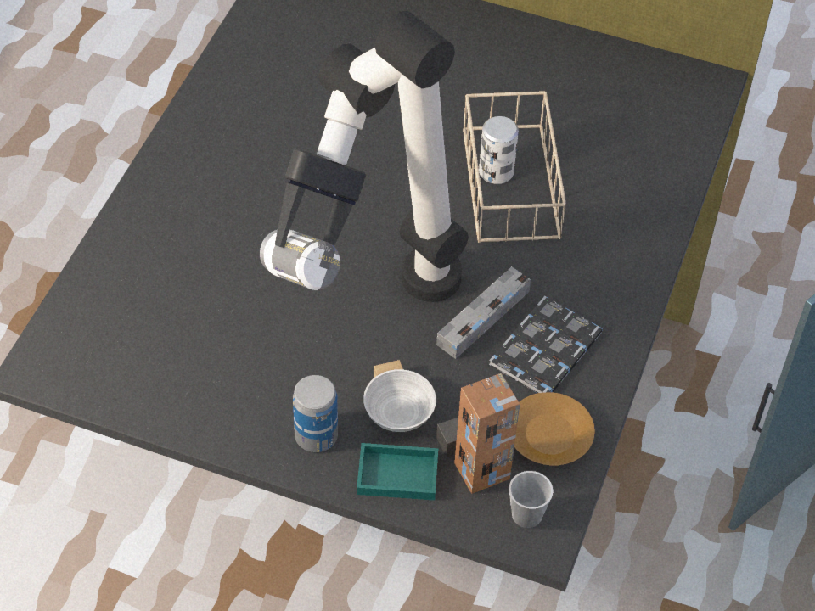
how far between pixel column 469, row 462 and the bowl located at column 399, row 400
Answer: 0.7ft
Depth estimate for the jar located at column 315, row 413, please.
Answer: 9.0ft
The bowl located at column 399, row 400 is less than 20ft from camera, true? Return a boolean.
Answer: true
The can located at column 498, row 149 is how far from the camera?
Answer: 10.3ft
